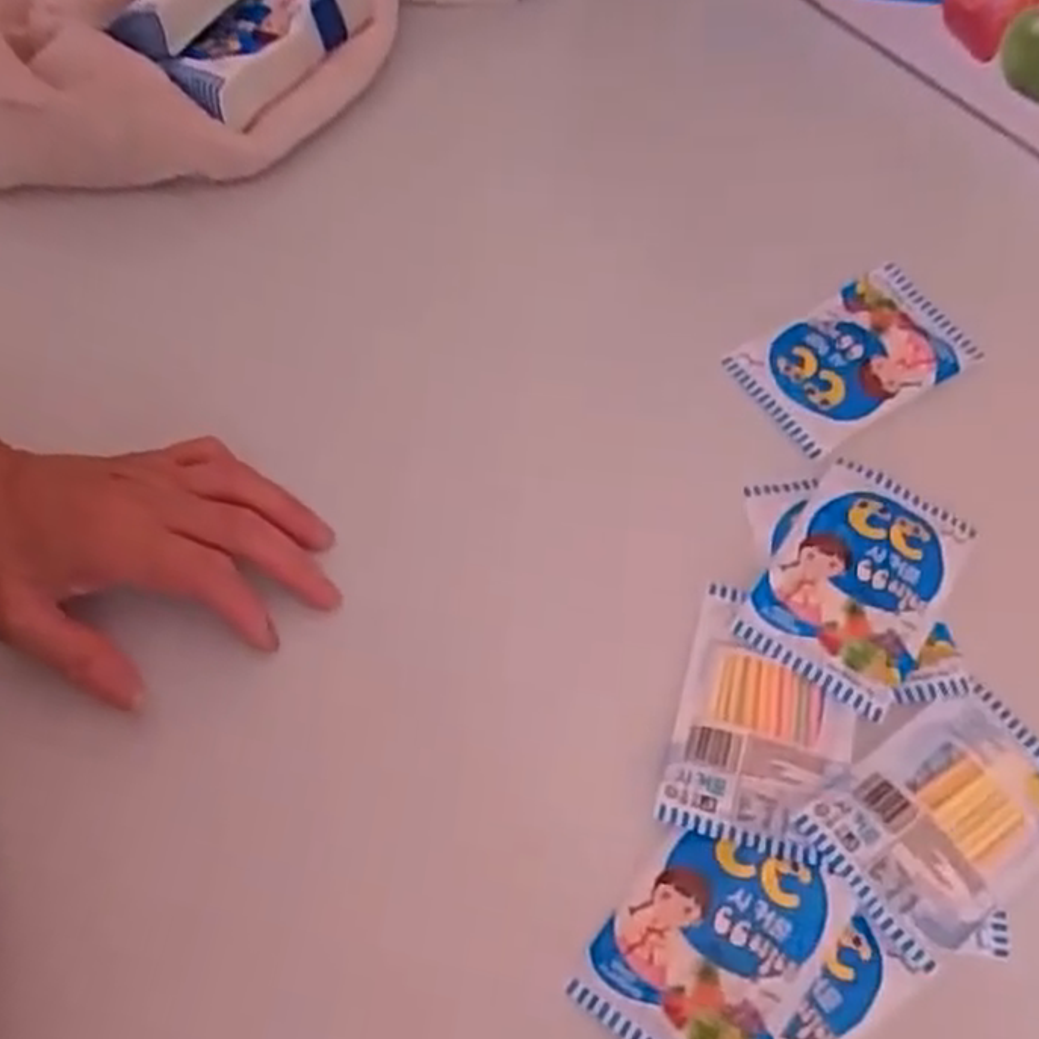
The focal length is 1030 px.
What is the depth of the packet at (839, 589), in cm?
42.0
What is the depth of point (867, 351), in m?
0.469
